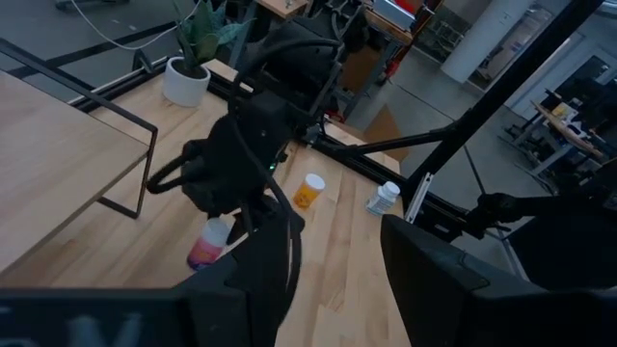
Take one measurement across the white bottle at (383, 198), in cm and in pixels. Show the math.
Real size ≈ 9.0 cm
Endpoints: (372, 212), (396, 184)
Size in the image = √((396 - 372)² + (212 - 184)²) = 37 px
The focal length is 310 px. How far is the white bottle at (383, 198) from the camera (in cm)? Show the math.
Depth = focal length × real size / size in the image = 310 × 9.0 / 37 = 75.4 cm
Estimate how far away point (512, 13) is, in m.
4.399
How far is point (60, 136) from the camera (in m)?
0.346
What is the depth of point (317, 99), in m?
0.305
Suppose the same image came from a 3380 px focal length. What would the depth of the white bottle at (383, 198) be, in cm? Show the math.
Depth = focal length × real size / size in the image = 3380 × 9.0 / 37 = 822.2 cm
